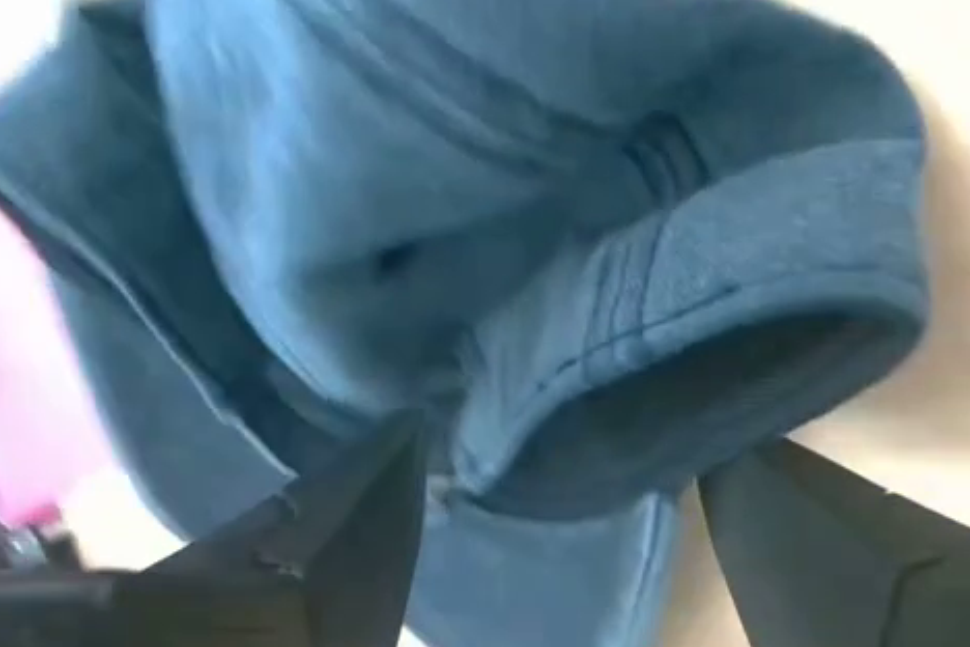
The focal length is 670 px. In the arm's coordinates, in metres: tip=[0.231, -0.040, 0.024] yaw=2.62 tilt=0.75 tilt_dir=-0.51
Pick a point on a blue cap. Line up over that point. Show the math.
Blue cap: pixel (531, 216)
Going straight down, the gripper lands at: (568, 436)
Offset right in the image ≈ -0.012 m
Offset up in the image ≈ 0.033 m
Image right, in the arm's axes = (cos(yaw), sin(yaw)) = (cos(2.62), sin(2.62)) = (-0.867, 0.498)
Image up, in the arm's axes = (-sin(yaw), cos(yaw)) = (-0.498, -0.867)
Move = offset right × image right + offset up × image up = -0.012 × (-0.867, 0.498) + 0.033 × (-0.498, -0.867) = (-0.006, -0.035) m
New position = tip + move = (0.231, -0.040) + (-0.006, -0.035) = (0.225, -0.075) m
Length of the move = √((-0.006)² + (-0.035)²) = 0.036 m
Lined up to begin with (within 0.02 m)? 0.036 ≥ 0.02, so no
